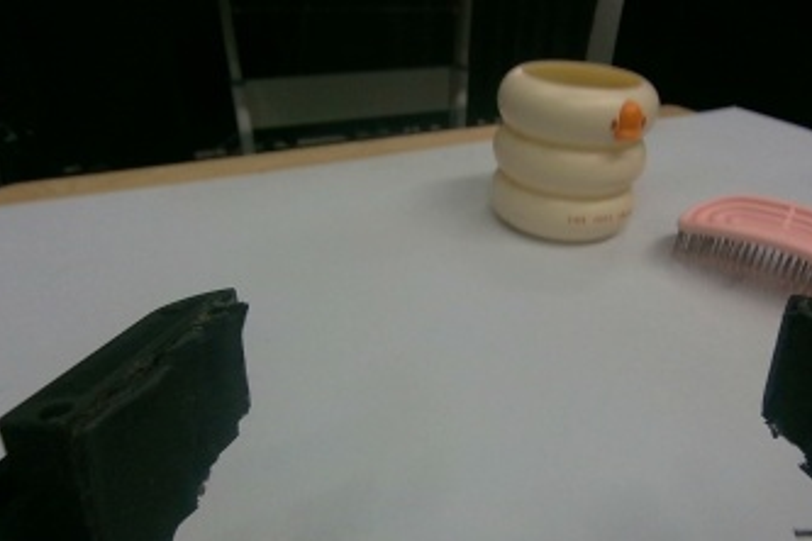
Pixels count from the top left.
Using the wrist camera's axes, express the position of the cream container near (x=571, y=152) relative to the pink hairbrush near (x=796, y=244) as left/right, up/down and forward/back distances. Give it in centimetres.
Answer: 13cm left, then 6cm up, then 2cm forward
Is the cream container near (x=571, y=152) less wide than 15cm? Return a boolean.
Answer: true
